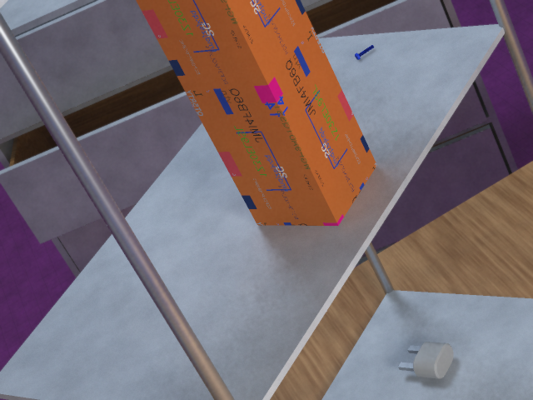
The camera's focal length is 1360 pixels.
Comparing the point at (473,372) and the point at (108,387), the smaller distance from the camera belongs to the point at (108,387).
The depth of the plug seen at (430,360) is 1.25 meters.
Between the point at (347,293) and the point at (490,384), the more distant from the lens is the point at (347,293).
